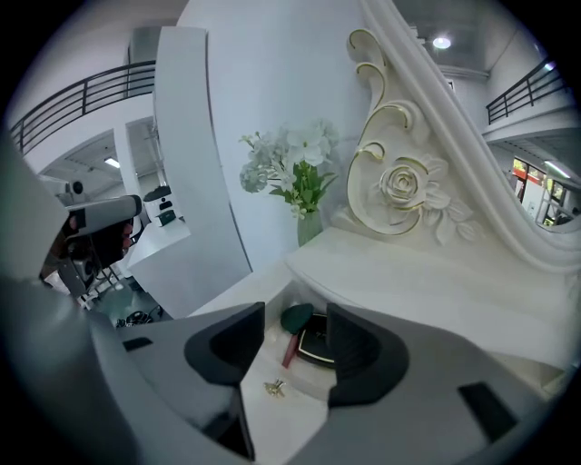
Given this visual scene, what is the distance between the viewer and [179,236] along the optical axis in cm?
59.9

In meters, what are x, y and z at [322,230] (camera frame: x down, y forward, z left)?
(-0.010, 0.268, -0.062)

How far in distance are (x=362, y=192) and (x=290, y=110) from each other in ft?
0.84

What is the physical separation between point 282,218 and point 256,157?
29.3 centimetres

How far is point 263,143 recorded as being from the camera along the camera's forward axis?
0.15m

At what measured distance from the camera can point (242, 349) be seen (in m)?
0.06

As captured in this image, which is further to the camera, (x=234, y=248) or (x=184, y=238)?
(x=234, y=248)

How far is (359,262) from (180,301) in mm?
903

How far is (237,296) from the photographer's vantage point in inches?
9.88

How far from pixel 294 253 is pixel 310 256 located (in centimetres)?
2.6

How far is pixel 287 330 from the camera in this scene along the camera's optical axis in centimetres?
17.3

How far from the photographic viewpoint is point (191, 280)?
638 mm

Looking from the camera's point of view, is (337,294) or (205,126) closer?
(337,294)

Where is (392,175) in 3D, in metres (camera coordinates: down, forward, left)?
(-0.075, 0.142, -0.127)

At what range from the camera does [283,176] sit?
15.0cm

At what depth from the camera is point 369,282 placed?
0.477 ft

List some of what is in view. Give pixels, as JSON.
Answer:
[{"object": "open drawer", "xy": [282, 416]}]

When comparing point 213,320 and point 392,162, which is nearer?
point 213,320
